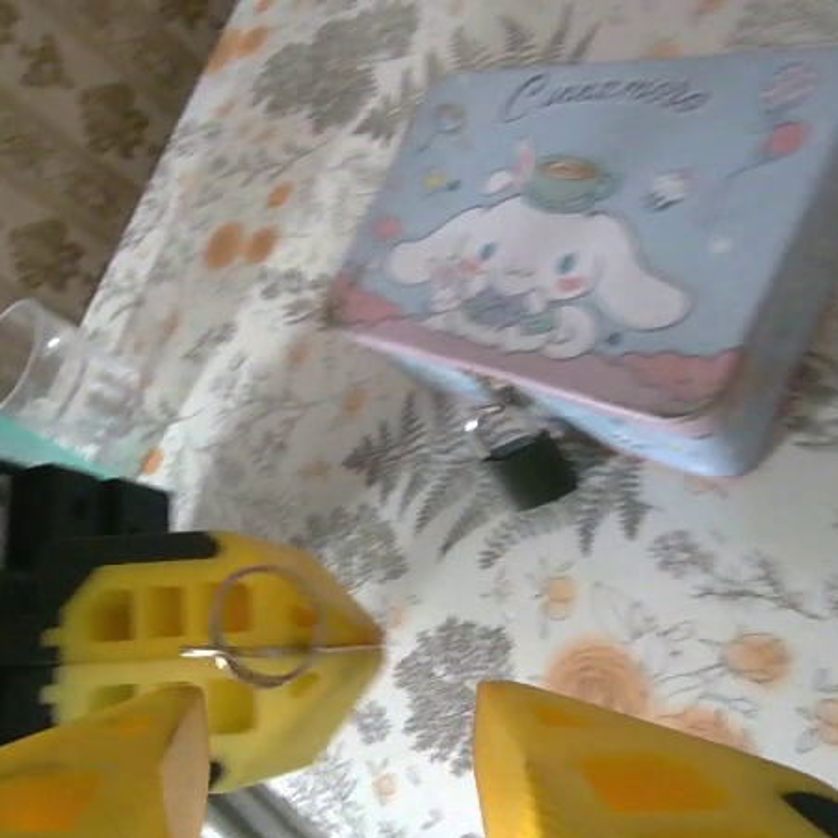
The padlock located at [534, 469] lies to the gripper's right.
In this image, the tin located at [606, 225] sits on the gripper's right.
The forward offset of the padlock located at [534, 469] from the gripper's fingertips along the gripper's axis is 19 centimetres.
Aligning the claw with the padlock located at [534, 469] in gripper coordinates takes 8 centimetres right and 6 centimetres down.
